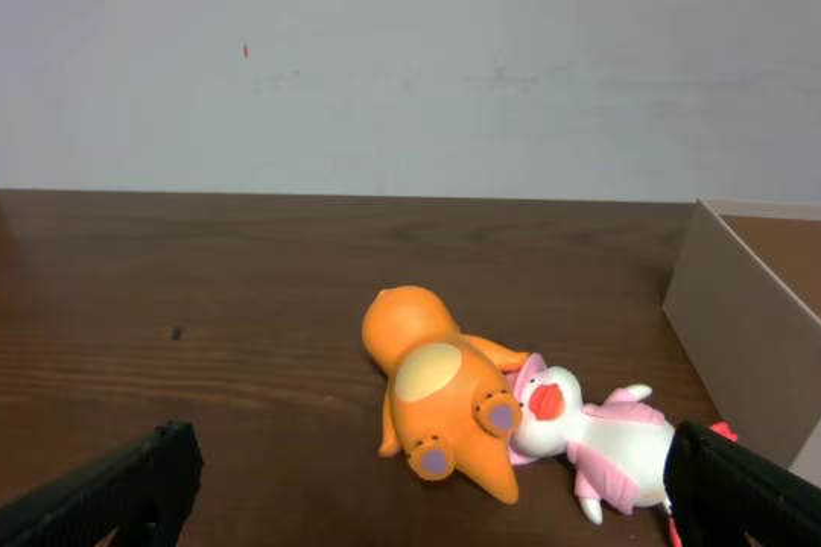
[INFO] the white duck toy at (x=611, y=435) forward offset from fingertips along the gripper's axis: 124 millimeters
[INFO] distance from fingertips to the orange toy at (x=453, y=417): 155 millimeters
[INFO] the white duck toy at (x=611, y=435) L-R distance from jaws: right: 98 millimeters
